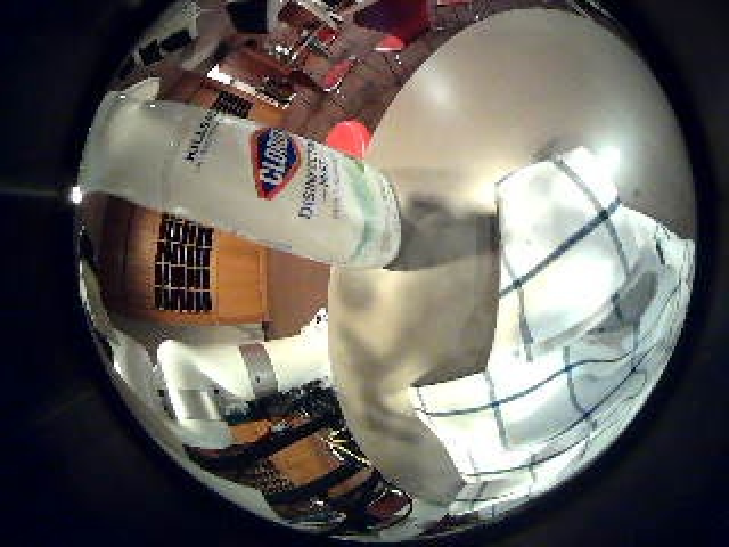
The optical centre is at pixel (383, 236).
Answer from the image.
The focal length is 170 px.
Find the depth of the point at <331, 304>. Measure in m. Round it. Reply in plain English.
I'd say 0.19 meters.
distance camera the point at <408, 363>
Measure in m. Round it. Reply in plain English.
Somewhere near 0.13 meters.
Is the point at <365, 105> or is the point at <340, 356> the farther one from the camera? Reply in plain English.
The point at <365, 105> is the farther one.
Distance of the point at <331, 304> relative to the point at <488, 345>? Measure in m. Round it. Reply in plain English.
Around 0.17 meters.
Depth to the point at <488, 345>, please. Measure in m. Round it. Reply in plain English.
Close to 0.10 meters.
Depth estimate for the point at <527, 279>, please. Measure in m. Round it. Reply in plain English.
Depth: 0.07 meters.
